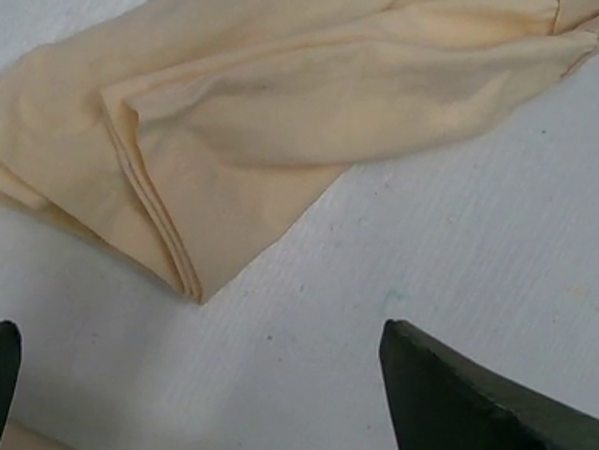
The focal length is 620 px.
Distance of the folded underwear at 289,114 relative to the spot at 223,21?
1.7 in
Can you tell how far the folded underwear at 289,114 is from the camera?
9.2 in
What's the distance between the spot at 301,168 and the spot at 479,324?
4.3 in
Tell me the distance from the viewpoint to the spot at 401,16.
9.4 in
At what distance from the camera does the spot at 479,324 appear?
11.0 in
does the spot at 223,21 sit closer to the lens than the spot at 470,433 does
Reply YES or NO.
NO
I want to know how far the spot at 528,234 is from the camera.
11.3 in
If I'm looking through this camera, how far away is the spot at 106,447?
8.8 in
